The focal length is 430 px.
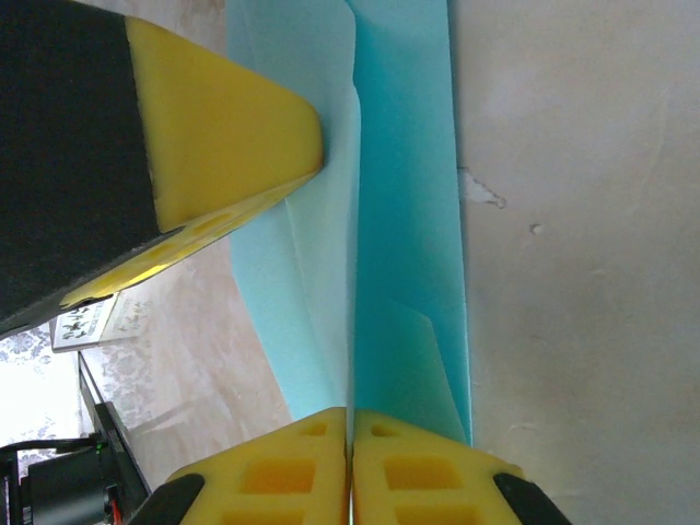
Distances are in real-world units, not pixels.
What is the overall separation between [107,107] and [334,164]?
47mm

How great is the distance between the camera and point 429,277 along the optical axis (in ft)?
0.274

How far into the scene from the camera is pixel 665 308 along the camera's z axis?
54 millimetres

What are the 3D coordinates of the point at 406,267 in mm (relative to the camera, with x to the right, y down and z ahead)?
(11, 0, 87)

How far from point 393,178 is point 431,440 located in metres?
0.050

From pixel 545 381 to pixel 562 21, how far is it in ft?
0.176

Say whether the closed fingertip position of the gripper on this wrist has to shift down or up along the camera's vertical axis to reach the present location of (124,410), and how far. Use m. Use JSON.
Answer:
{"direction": "down", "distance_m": 0.087}

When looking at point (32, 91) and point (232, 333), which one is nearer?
point (32, 91)

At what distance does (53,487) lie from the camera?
1.109 feet

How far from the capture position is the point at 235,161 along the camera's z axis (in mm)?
78

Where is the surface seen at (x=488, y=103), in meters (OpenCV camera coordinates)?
(0.023, -0.028, 0.072)

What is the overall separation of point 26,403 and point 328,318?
681mm

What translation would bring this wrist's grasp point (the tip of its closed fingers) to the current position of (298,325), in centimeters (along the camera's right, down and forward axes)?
(-1.6, -1.8, 3.5)

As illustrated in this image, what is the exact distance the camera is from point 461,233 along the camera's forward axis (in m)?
0.078

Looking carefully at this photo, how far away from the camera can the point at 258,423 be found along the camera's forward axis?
0.152 meters

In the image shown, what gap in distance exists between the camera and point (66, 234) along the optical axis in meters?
0.069

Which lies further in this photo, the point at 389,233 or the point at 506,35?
the point at 389,233

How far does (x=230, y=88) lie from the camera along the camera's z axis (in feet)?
0.254

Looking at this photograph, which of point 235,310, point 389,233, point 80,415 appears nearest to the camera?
point 389,233

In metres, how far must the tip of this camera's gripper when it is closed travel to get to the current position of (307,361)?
0.035

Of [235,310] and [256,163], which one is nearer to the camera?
[256,163]

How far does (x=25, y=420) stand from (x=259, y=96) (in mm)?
720

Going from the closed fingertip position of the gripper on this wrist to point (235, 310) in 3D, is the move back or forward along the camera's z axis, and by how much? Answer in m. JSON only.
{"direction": "forward", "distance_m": 0.068}

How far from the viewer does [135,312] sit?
30.4 cm

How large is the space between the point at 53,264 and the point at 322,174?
0.189ft

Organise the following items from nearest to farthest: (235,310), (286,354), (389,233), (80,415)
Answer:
(389,233)
(286,354)
(235,310)
(80,415)

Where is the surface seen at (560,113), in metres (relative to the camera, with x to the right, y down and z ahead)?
(0.031, -0.023, 0.063)
